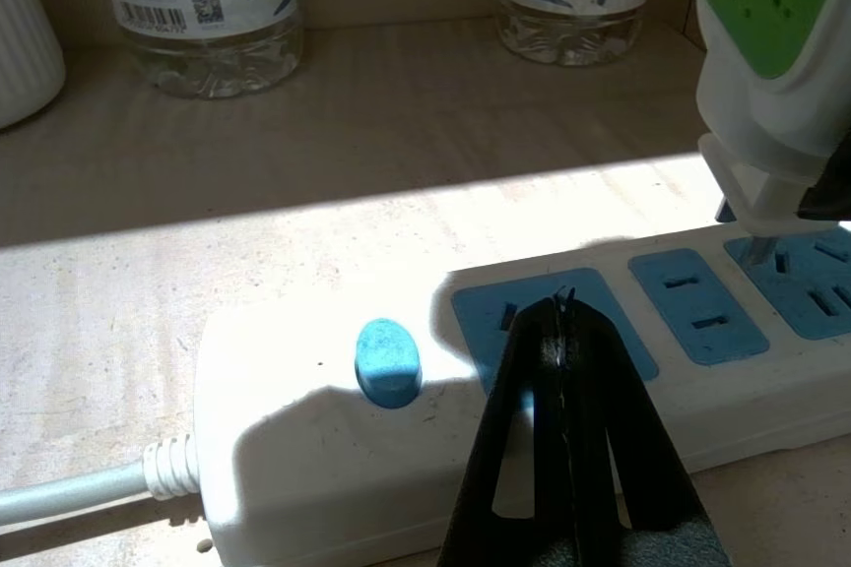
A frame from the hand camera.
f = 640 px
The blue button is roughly 11 mm across.
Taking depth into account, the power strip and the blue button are 19 mm apart.
